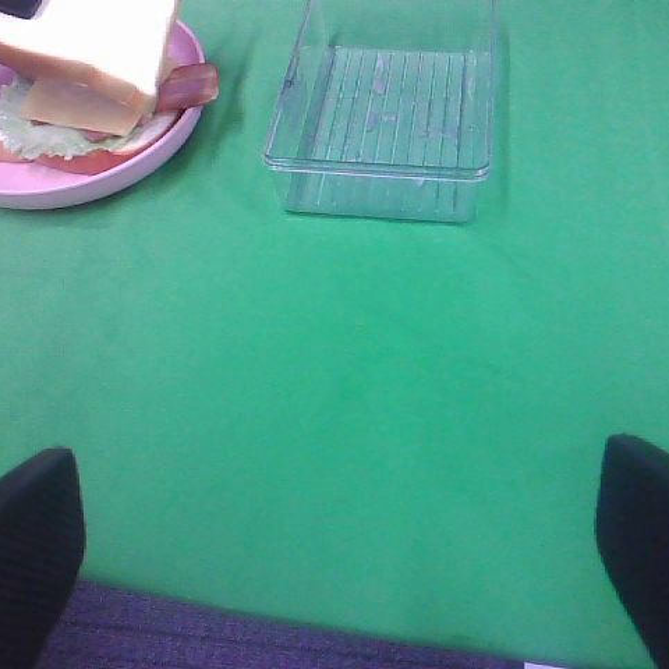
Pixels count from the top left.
Operator: The sandwich at [96, 91]: lateral and vertical shift needed to align the TCP?
Robot: 14.0 centimetres left / 4.3 centimetres up
Operator: Along the tool's pointing axis, how far past the tip is the sandwich at [96, 91]?
Robot: 36.1 centimetres
